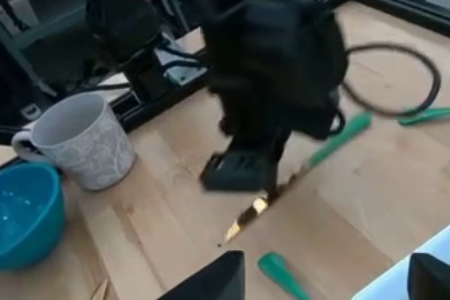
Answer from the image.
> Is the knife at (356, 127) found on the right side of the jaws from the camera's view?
yes
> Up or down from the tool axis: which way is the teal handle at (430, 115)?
down
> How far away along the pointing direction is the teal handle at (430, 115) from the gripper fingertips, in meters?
0.408 meters
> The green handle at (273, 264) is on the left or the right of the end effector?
left
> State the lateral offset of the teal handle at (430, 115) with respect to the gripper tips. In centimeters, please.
right by 15.5 centimeters
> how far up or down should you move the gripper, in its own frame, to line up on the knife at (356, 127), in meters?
down by 0.056 meters
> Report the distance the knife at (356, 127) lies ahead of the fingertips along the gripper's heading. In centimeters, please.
42.9 centimeters
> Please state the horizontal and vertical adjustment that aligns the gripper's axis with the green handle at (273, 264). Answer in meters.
left by 0.026 meters, down by 0.161 meters
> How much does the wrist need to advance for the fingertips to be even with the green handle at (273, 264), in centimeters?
28.0 centimeters
